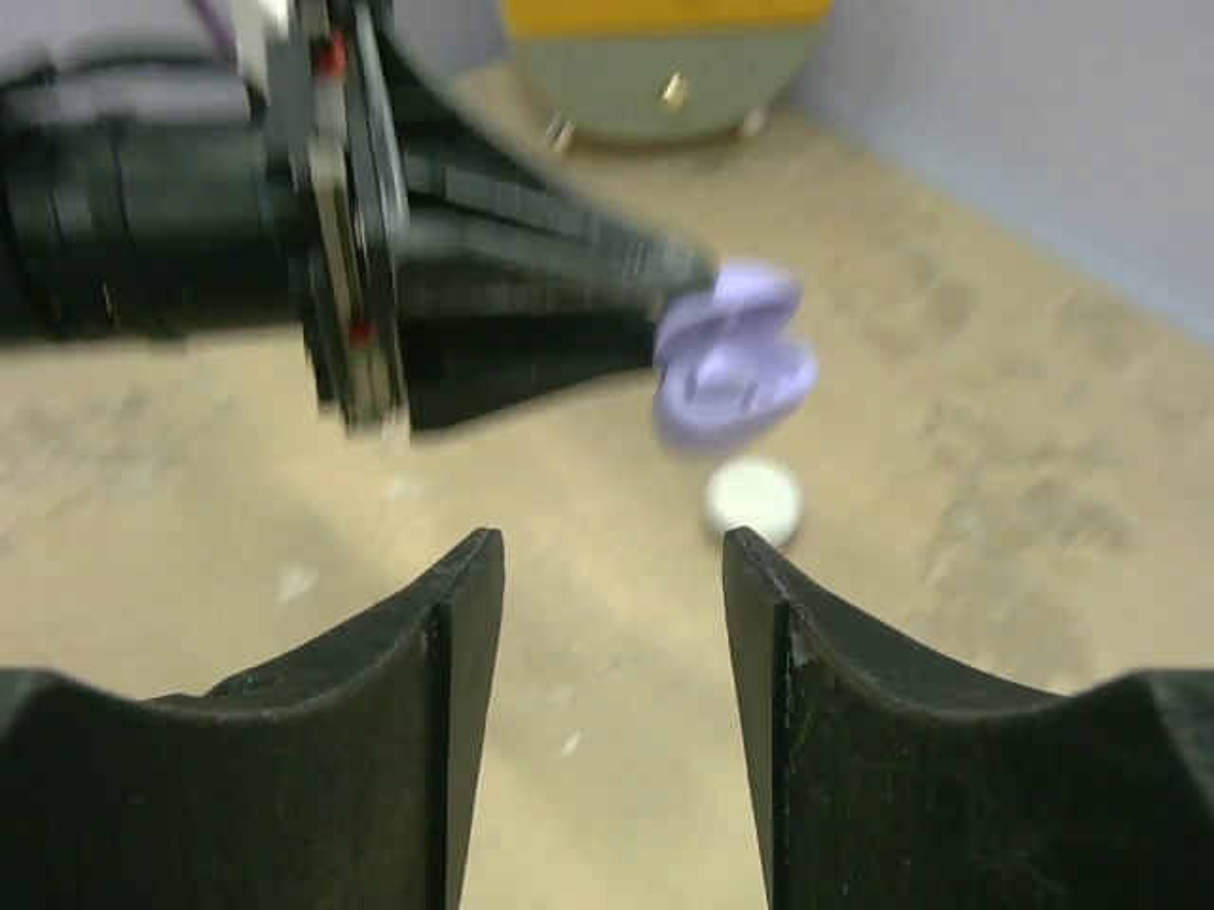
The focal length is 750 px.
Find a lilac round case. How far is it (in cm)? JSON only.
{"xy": [735, 378], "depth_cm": 19.9}
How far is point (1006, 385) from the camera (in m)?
0.45
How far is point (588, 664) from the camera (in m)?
0.34
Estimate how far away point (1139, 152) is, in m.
0.48
